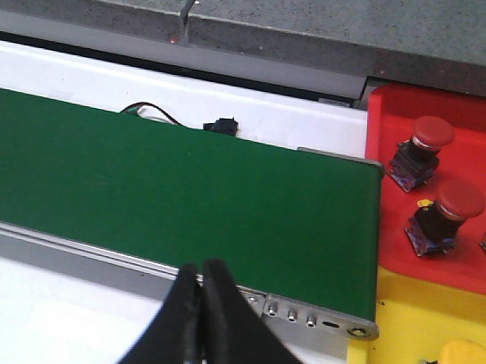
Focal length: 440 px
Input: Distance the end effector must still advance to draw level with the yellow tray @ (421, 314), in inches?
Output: 8.5
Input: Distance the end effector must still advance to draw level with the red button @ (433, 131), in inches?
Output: 12.0
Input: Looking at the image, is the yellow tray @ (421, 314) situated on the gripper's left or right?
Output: right
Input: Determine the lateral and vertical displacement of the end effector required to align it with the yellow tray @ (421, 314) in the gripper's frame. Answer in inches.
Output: 7.3 to the right, then 6.8 down
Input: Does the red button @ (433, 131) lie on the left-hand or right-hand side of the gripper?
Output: right
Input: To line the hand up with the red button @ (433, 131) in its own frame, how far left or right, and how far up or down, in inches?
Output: 8.5 to the right, then 1.3 down
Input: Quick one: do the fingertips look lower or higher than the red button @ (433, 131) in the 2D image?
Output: lower
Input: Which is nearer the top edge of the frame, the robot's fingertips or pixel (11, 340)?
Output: the robot's fingertips
